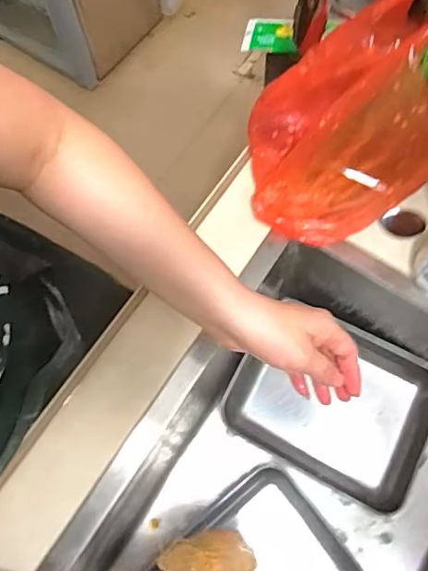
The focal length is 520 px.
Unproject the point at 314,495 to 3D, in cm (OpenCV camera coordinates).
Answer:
(13.6, 27.9, 73.3)

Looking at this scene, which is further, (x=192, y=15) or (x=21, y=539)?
(x=192, y=15)

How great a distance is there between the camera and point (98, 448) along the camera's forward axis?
21.82 inches

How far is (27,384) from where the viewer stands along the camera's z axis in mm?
502

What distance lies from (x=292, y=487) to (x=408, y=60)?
0.53m

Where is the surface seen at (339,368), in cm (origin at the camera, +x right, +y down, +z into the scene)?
(10.8, 7.0, 45.6)

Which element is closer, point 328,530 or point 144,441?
point 144,441

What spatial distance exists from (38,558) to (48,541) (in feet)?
0.05

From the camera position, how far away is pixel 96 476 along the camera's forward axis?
1.779ft

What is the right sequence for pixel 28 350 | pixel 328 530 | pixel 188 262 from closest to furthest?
pixel 188 262 < pixel 28 350 < pixel 328 530

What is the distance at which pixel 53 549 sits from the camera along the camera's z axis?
537 mm

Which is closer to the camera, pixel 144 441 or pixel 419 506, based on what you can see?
pixel 144 441

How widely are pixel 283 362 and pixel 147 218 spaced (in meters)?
0.15

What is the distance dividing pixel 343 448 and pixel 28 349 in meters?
0.45

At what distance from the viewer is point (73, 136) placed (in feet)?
1.27

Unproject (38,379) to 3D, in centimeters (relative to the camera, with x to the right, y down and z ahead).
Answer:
(-16.8, 8.8, 51.7)

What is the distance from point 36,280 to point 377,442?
498 millimetres

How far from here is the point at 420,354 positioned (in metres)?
0.69

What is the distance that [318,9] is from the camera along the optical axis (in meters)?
0.52

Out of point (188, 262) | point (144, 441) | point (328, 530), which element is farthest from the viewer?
point (328, 530)

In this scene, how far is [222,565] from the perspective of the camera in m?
0.52

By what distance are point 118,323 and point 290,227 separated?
0.728 ft

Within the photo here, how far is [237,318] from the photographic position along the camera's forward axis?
41.1cm
